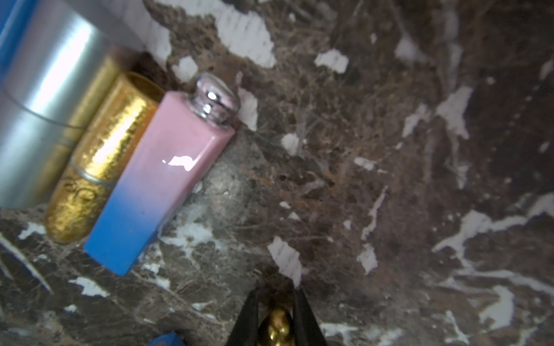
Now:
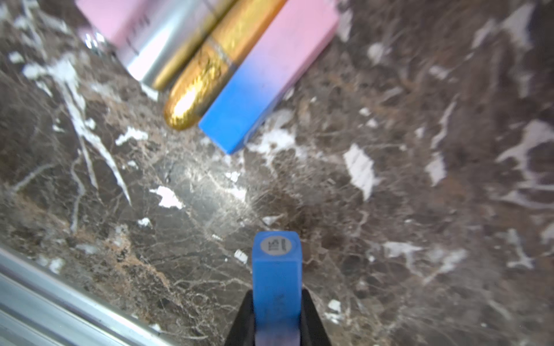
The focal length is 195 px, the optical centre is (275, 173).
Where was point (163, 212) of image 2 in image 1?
[88, 300]
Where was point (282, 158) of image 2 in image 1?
[201, 250]
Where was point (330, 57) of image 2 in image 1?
[238, 149]
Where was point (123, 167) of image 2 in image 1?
[34, 260]
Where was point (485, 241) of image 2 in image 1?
[421, 322]
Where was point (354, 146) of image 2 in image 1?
[277, 239]
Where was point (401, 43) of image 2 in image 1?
[319, 132]
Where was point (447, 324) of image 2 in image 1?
out of view
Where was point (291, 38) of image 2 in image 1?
[166, 160]
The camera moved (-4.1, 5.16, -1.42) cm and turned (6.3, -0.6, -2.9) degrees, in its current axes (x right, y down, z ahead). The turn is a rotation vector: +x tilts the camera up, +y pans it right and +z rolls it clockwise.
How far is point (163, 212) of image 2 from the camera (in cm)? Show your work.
Same point in image 1: (88, 300)
Lens distortion: small, but non-square pixels can throw off triangulation
Estimated depth ≈ 11.8 cm
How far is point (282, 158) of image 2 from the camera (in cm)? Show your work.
Same point in image 1: (201, 250)
Lens distortion: small
Without the rotation = (201, 250) rotated by (-6.3, 0.6, 2.9) degrees = (195, 272)
Disparity in y = 272 − 158 = 114 px
Pixels from centre = 272 − 173 = 99 px
Depth = (focal length × move down − pixels from centre × move ahead) ÷ disparity = (195 × 5.16 − 99 × (-1.42)) ÷ 114 = (1006.2 − (-140.58)) ÷ 114 = 1146.78 ÷ 114 = 10.1 cm
